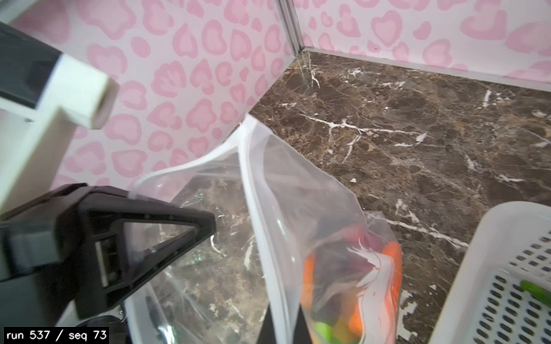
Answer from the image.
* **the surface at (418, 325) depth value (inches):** 10.4
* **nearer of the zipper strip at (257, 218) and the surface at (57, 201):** zipper strip at (257, 218)
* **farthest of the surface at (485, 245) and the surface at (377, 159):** surface at (377, 159)
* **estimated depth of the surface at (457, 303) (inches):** 7.4
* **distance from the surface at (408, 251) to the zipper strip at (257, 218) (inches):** 12.5
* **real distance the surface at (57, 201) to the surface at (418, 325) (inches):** 15.0
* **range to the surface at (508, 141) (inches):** 12.9
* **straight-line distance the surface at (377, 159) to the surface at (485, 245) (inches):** 8.6
